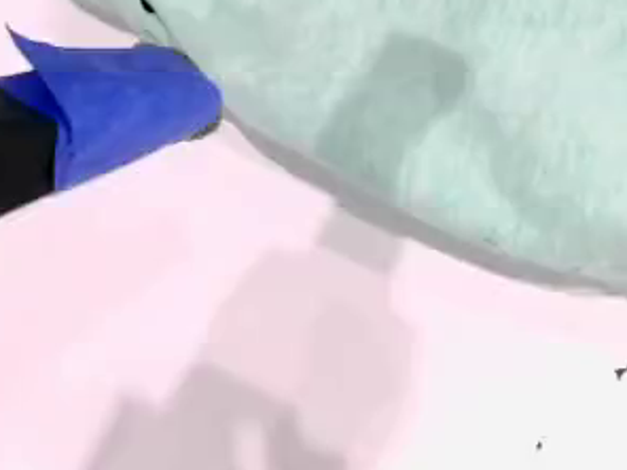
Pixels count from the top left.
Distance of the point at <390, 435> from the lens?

Roughly 118 millimetres from the viewpoint.

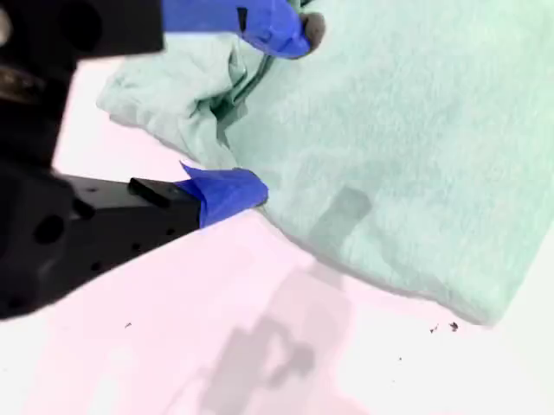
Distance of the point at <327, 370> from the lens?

Roughly 121 millimetres from the viewpoint.

